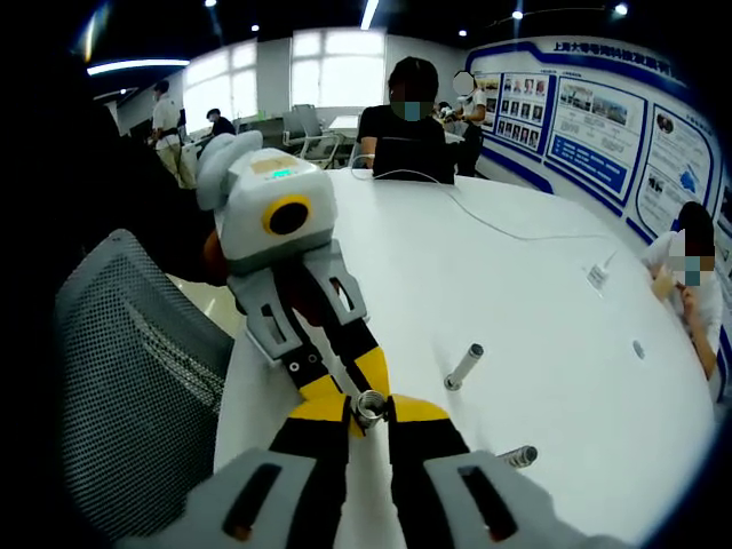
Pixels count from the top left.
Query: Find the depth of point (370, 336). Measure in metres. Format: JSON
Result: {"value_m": 0.157}
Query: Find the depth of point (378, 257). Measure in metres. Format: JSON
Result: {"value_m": 0.334}
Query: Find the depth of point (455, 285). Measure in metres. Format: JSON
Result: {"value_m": 0.299}
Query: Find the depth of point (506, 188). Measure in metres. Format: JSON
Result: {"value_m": 0.667}
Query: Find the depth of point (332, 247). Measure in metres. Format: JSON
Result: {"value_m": 0.171}
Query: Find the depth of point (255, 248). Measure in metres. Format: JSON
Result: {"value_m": 0.123}
